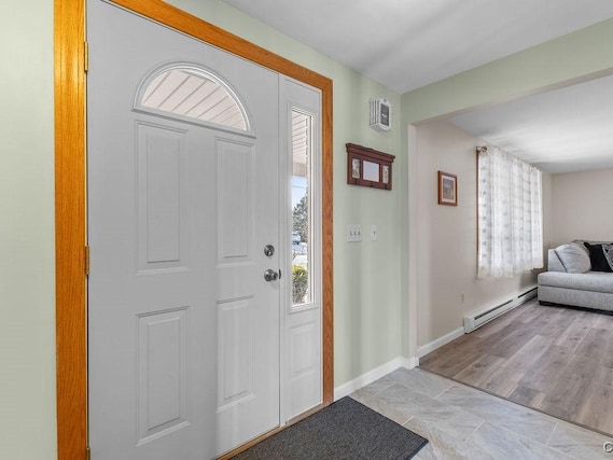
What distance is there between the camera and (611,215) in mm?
5697

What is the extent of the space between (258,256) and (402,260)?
1454 millimetres

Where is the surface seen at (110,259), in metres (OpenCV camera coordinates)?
(-0.82, 0.12, 1.29)

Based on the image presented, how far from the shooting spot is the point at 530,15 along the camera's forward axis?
174 cm

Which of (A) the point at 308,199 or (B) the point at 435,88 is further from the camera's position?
(B) the point at 435,88

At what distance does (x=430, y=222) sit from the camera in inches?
124

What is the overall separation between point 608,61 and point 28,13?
2.76m

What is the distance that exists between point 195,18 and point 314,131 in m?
0.89

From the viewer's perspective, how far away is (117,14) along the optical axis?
1308 mm

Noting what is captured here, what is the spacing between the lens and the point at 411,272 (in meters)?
2.69

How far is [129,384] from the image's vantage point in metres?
1.34

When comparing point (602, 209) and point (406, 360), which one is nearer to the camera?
point (406, 360)

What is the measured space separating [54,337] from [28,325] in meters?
0.09

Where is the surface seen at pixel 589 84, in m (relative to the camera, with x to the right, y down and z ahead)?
(2.24, -1.15, 2.53)

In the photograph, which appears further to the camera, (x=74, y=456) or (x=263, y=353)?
(x=263, y=353)

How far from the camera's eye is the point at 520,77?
208cm

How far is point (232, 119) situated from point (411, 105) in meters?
1.69

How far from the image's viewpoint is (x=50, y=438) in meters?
1.15

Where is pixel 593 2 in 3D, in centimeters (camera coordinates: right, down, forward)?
(147, -117, 164)

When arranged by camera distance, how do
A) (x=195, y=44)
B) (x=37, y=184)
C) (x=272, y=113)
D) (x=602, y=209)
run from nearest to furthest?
(x=37, y=184) < (x=195, y=44) < (x=272, y=113) < (x=602, y=209)

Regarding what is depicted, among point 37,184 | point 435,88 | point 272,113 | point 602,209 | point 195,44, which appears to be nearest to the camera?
point 37,184

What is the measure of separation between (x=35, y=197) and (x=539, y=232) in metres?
6.64

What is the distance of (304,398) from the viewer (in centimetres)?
200
